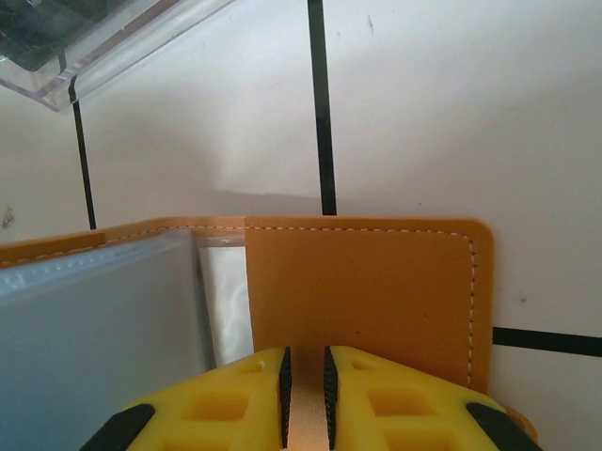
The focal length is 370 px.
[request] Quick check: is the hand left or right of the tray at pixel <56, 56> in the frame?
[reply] right
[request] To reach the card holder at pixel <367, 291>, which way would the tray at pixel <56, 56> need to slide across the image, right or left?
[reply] right
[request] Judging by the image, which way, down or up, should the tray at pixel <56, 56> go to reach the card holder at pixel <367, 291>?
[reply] down
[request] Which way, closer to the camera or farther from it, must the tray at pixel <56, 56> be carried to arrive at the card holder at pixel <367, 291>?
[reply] closer
